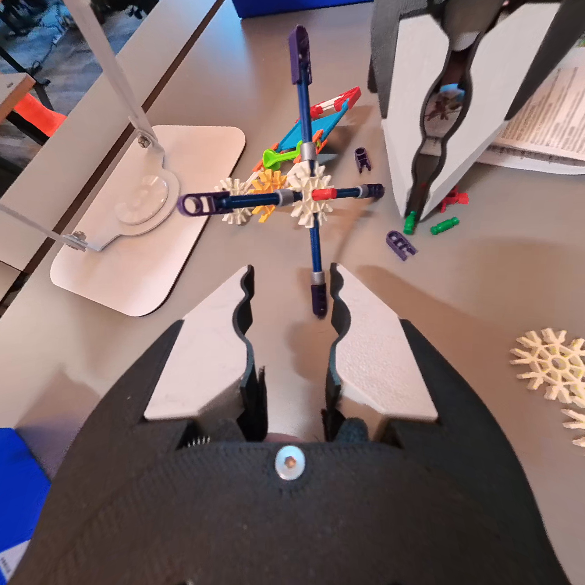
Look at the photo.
**how far apart point column 77, row 423 and point column 441, row 562
[cm]**
about 26 cm

**So how much further back is point column 39, row 60 than point column 441, row 562, then? [cm]**
about 297 cm

**How far off is point column 413, row 566 from whoever took this picture? [cm]**
about 4 cm

**So how far is point column 39, row 60 from point column 285, row 551? [cm]**
about 516 cm

**From the camera's point of view, is point column 226, row 245 more than 50 cm away?**
no

